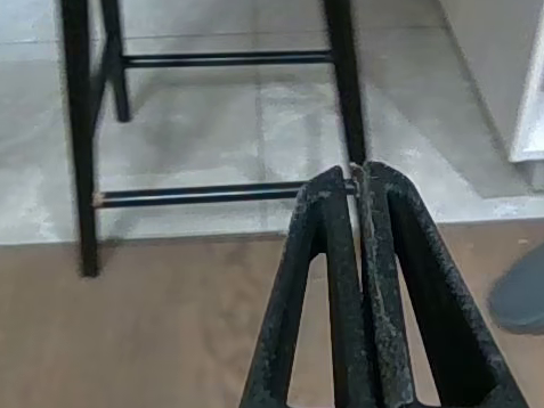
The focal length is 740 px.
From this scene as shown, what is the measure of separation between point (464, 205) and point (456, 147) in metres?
0.143

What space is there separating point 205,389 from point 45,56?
85.8cm

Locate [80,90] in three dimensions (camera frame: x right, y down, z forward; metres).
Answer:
(-0.219, -0.130, 0.853)

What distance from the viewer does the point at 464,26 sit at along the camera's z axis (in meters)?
1.217

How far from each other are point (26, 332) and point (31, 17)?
860mm

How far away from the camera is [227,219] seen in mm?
1090

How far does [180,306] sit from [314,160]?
1.162 ft

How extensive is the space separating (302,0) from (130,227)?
0.760 metres

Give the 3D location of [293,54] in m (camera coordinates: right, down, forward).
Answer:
(0.035, -0.240, 1.181)

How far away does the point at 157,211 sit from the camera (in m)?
1.111

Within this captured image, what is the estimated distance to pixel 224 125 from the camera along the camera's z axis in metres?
1.267

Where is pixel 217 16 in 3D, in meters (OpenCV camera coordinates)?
(-0.116, -0.396, 1.565)

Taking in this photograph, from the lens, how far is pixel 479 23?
113.8cm

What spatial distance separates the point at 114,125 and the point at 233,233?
0.346m

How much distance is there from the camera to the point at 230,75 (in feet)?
4.546

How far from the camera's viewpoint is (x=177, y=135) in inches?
49.37

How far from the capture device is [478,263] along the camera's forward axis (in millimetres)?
1001

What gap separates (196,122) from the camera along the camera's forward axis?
1.275m
